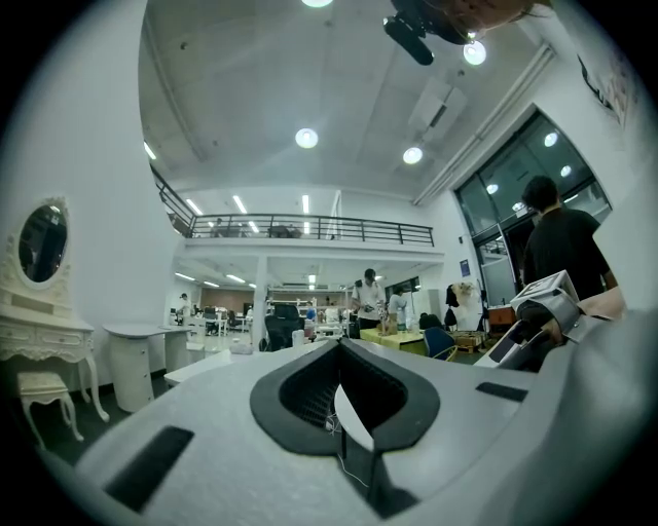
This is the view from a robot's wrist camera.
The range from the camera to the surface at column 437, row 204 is 187.5 inches.
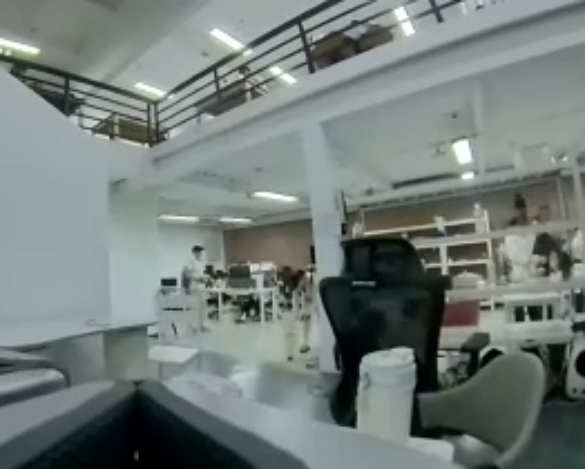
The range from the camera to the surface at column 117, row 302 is 192.2 inches.
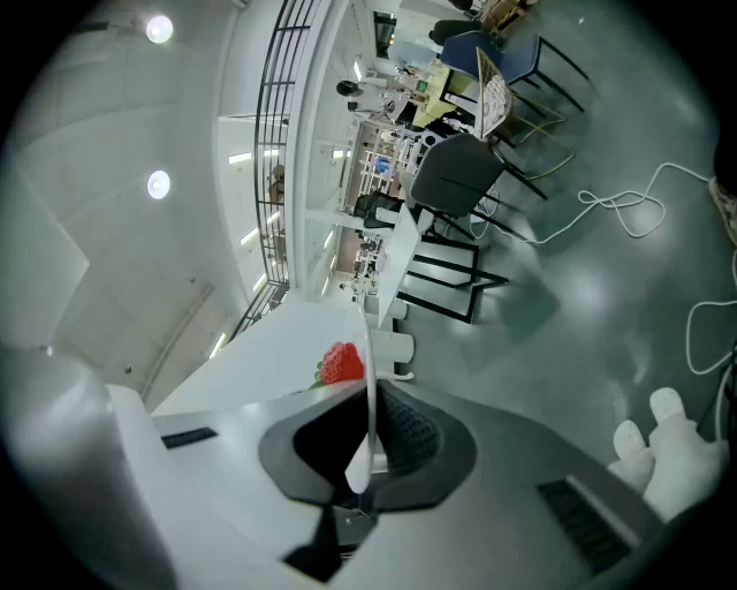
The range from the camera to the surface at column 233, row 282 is 212.3 inches.
